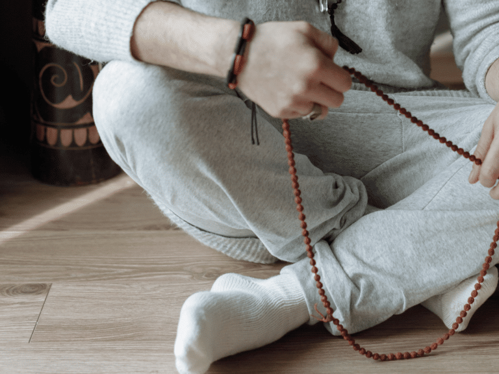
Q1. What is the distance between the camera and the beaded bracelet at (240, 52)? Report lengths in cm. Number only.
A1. 83.7

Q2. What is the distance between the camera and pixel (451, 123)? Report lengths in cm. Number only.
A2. 109.0

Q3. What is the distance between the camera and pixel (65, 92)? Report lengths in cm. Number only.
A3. 139.5

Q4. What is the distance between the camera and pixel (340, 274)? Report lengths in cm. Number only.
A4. 101.5

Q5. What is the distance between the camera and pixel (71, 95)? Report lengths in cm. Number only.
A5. 140.1

